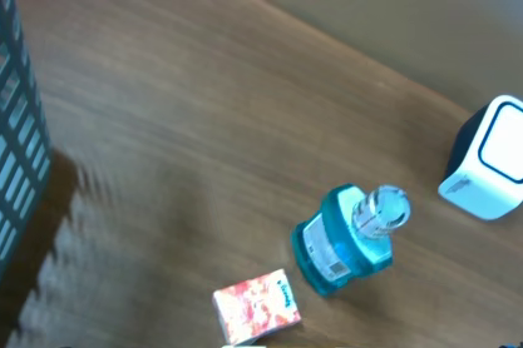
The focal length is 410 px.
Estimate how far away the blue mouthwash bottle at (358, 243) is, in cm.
32.2
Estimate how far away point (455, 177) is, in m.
0.48
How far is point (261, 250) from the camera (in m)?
0.43
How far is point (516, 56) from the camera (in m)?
0.49
